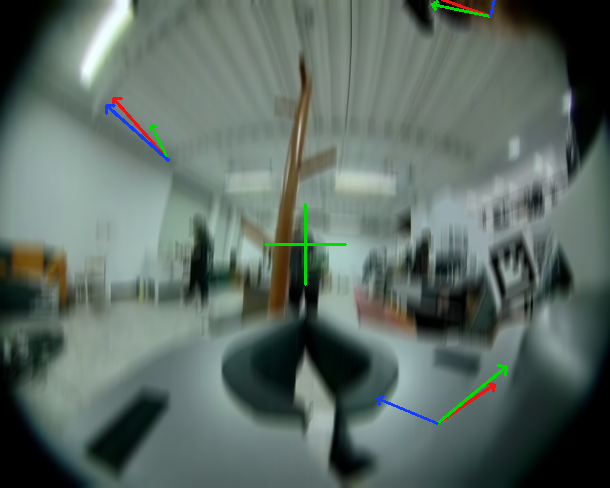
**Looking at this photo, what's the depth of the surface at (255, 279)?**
2.04 metres

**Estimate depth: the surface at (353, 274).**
5.78 metres

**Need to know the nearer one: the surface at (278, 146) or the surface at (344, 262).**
the surface at (278, 146)

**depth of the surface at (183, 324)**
1.78 metres

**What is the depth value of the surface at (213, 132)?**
2.20 metres

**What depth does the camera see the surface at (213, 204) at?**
4.91 metres

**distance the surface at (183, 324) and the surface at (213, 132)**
3.62 metres

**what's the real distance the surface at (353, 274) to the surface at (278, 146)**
5.24 metres

